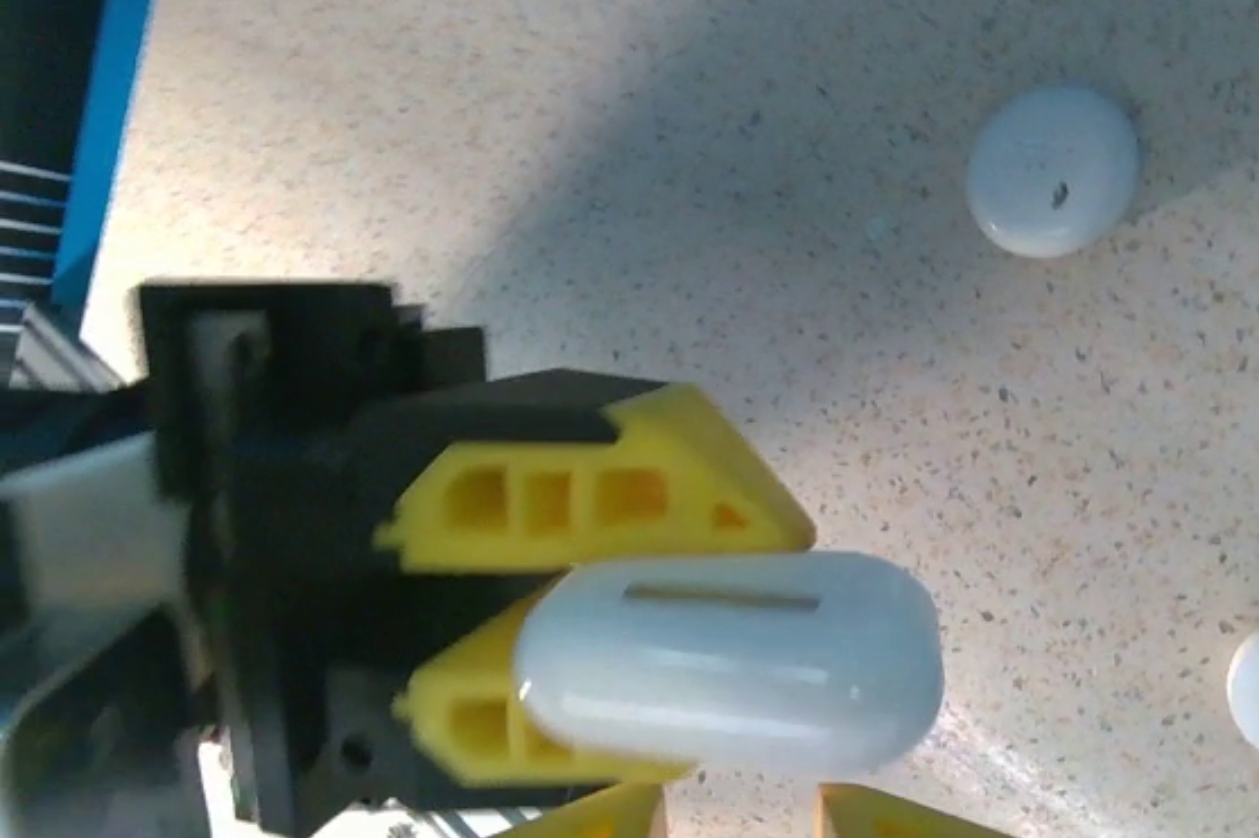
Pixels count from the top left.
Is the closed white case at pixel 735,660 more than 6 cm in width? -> No
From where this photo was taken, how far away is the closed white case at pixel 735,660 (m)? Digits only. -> 0.113
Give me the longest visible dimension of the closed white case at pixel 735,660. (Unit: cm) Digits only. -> 5.8
